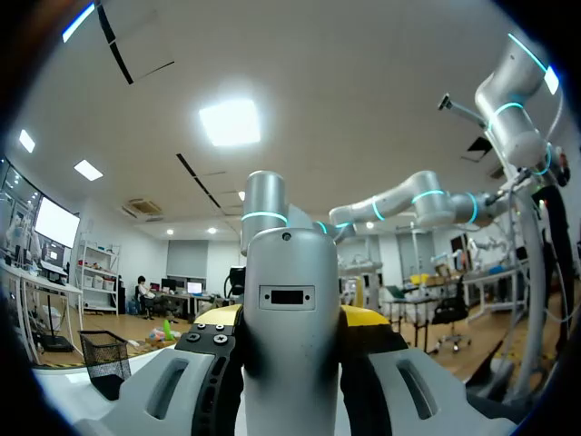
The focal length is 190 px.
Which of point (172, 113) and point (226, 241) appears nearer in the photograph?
point (172, 113)

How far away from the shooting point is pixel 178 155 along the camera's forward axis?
7.058ft

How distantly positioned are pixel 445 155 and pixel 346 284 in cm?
360.4

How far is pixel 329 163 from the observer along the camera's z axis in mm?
2616

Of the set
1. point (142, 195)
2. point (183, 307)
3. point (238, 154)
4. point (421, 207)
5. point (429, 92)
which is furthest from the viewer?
point (183, 307)

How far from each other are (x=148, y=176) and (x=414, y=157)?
4.224 metres

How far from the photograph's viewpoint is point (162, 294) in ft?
13.660

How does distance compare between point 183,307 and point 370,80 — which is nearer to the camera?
point 370,80

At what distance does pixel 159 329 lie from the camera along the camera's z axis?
6.049ft

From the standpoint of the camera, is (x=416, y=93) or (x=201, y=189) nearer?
(x=416, y=93)

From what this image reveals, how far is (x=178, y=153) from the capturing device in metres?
2.098

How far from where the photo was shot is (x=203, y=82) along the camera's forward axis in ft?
4.199

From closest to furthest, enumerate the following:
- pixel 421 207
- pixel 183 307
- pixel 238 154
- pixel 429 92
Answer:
pixel 421 207 → pixel 429 92 → pixel 238 154 → pixel 183 307

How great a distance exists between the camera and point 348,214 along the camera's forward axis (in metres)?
0.772

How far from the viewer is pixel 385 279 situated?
4.414 meters

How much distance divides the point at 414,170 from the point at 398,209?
9.056ft

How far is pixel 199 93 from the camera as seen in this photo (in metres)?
1.381

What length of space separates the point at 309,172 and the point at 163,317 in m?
5.077

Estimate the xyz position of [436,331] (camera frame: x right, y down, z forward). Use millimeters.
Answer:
(2196, 1670, 2035)

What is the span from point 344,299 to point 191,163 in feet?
14.034

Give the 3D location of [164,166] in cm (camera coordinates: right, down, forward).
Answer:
(-193.8, -86.4, 229.2)

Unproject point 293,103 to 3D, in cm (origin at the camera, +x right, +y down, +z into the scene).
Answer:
(-1.4, -122.2, 165.7)

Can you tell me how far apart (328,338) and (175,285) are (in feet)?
19.699
